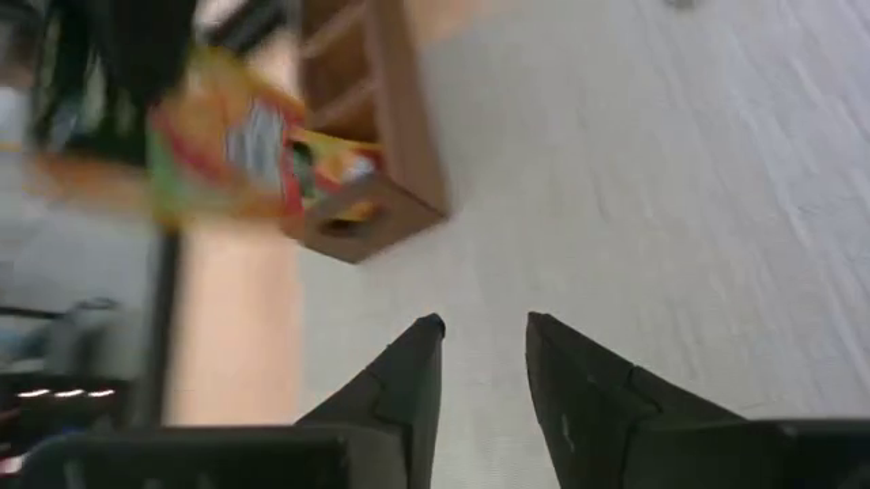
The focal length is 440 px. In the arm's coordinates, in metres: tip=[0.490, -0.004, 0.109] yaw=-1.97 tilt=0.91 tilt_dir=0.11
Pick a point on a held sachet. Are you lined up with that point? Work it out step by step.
Held sachet: pixel (231, 143)
Spot straight below the gripper: (592, 374)
Offset right in the image ~ -0.073 m
Offset up in the image ~ 0.064 m
Image right, in the arm's axes = (cos(yaw), sin(yaw)) = (cos(-1.97), sin(-1.97)) = (-0.389, -0.921)
Image up, in the arm's axes = (-sin(yaw), cos(yaw)) = (0.921, -0.389)
Move = offset right * image right + offset up * image up = -0.073 * (-0.389, -0.921) + 0.064 * (0.921, -0.389) = (0.087, 0.042) m
Goal = tip + move = (0.490, -0.004) + (0.087, 0.042) = (0.577, 0.038) m
Length of the move = sqrt(0.087**2 + 0.042**2) = 0.097 m
Lined up (within 0.02 m)? 0.097 >= 0.02, so no
